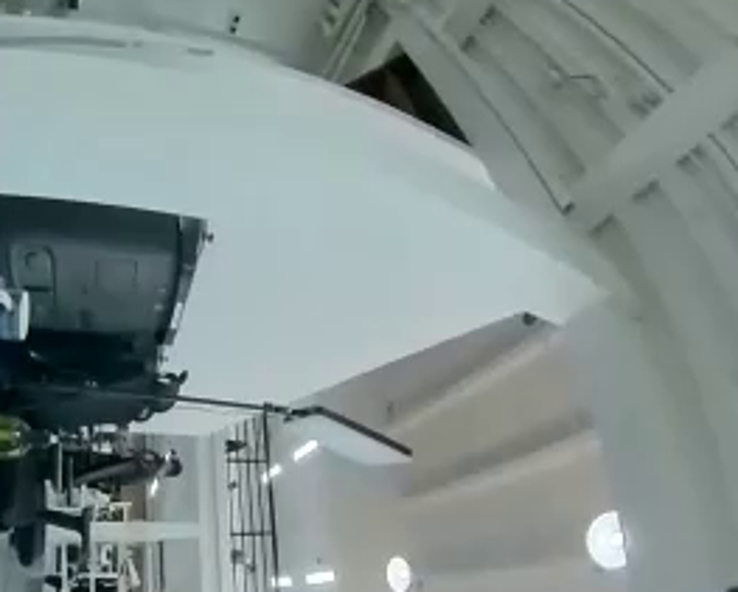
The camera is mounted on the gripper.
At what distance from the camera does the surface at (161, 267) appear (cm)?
130.6cm.
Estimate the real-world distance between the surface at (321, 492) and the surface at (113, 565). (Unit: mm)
3327mm.
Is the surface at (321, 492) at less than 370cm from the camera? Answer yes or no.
No.
